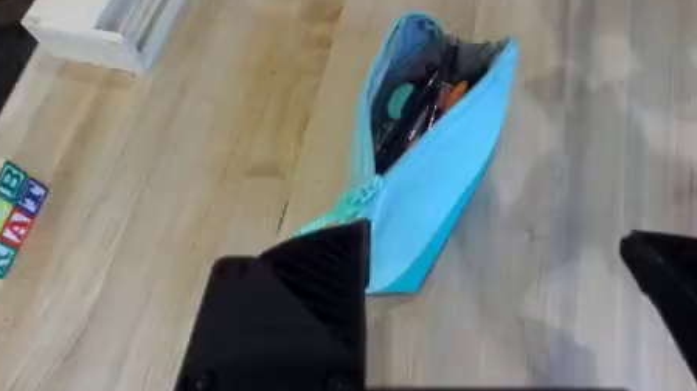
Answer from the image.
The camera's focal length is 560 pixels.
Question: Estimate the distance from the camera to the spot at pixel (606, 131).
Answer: The depth at the spot at pixel (606, 131) is 19.2 in.

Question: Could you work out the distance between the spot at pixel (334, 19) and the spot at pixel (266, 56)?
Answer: The segment joining the spot at pixel (334, 19) and the spot at pixel (266, 56) has a length of 3.2 in.

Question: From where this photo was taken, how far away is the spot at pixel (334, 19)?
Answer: The distance from the camera to the spot at pixel (334, 19) comes out to 22.8 in.

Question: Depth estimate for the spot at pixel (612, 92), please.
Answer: The estimated depth of the spot at pixel (612, 92) from the camera is 19.8 in.

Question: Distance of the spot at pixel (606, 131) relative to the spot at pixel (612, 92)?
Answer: The 3D distance between the spot at pixel (612, 92) and the spot at pixel (606, 131) comes to 1.7 in.

